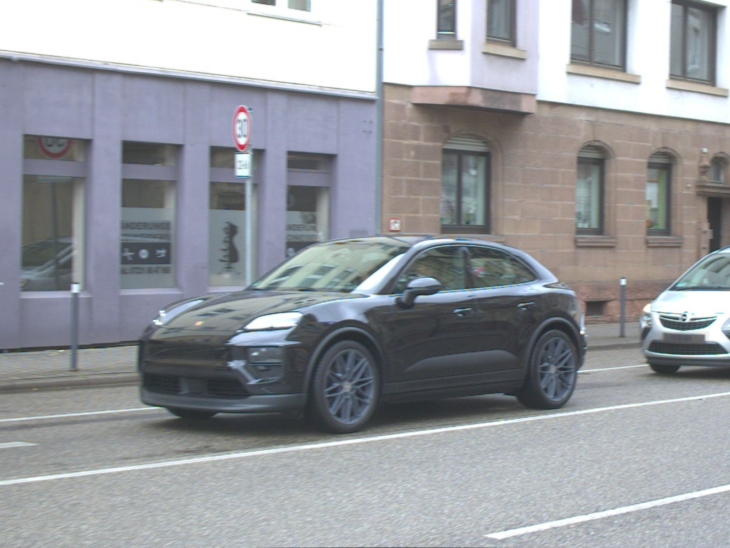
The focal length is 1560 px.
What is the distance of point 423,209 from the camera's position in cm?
2571

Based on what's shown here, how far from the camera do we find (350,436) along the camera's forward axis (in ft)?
40.3

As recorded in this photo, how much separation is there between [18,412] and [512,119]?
1469cm

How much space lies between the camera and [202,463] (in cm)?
1103

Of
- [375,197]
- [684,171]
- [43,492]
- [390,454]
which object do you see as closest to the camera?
[43,492]

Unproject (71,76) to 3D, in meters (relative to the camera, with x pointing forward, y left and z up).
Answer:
(20.30, 3.80, 2.54)

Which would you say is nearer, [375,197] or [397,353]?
[397,353]

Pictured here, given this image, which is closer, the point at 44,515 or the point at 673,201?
the point at 44,515

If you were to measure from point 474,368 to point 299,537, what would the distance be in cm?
556

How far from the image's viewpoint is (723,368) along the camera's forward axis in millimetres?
18301

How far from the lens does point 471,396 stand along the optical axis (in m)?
13.5

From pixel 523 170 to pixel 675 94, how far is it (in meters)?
5.25

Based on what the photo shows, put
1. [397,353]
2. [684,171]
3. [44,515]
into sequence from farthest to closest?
[684,171]
[397,353]
[44,515]

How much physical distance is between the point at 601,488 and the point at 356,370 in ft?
9.02

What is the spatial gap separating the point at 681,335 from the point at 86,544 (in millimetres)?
11703

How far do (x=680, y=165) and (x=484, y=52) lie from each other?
26.4ft

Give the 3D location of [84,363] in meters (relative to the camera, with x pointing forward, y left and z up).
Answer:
(19.26, 3.46, -1.09)

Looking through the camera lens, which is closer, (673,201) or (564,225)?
(564,225)

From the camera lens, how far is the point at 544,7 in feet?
88.1

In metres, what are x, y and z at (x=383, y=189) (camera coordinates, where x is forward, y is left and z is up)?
(24.73, -0.28, 1.33)

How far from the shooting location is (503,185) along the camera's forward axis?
91.0 feet

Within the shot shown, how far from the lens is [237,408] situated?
12.3m

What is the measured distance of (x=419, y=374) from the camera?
12890 millimetres
